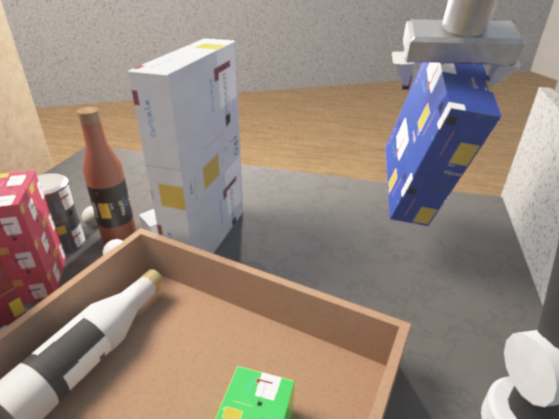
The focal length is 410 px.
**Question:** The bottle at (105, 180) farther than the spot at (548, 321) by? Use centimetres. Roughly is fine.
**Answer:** around 26 cm

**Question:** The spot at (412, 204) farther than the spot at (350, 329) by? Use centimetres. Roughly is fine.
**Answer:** around 8 cm

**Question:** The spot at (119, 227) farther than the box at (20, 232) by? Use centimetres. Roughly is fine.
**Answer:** around 15 cm

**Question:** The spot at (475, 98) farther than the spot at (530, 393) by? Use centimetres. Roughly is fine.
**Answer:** around 10 cm

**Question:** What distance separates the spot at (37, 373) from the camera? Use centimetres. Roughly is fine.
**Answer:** around 42 cm

